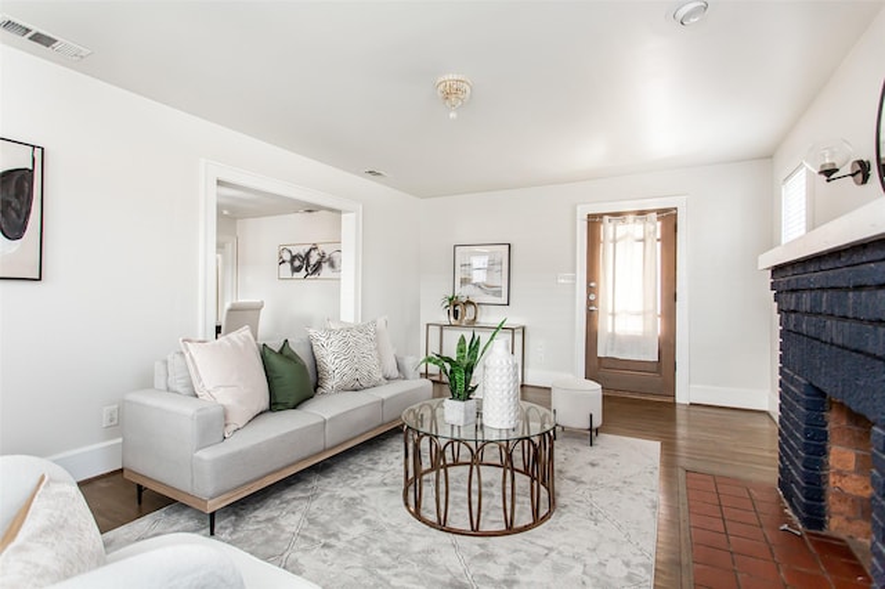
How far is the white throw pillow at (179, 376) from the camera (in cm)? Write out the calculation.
Edges: (176, 350), (189, 396)
Physical size ≈ 25.5 cm
Apparent size = √((189 - 176)² + (396 - 350)²) = 48 px
Focal length ≈ 450 px
Depth = focal length · physical size / apparent size = 450 · 25.5 / 48 = 239.1 cm
